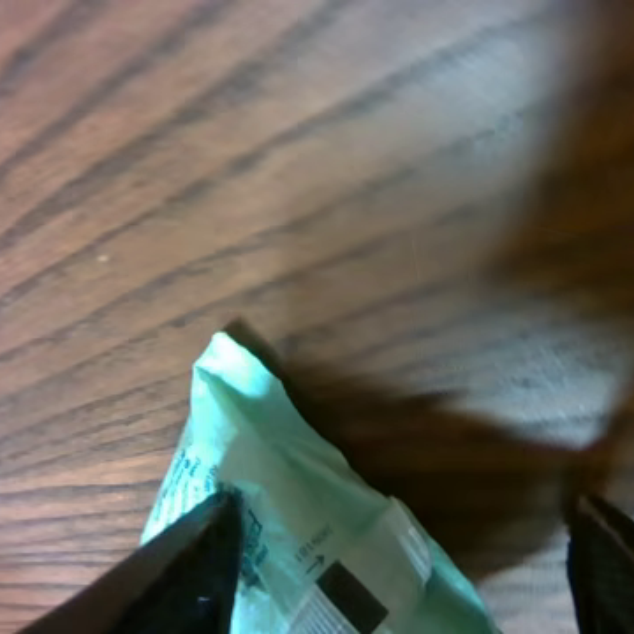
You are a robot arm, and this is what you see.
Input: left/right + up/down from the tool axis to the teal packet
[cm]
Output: Left by 0.8 centimeters, down by 0.4 centimeters.
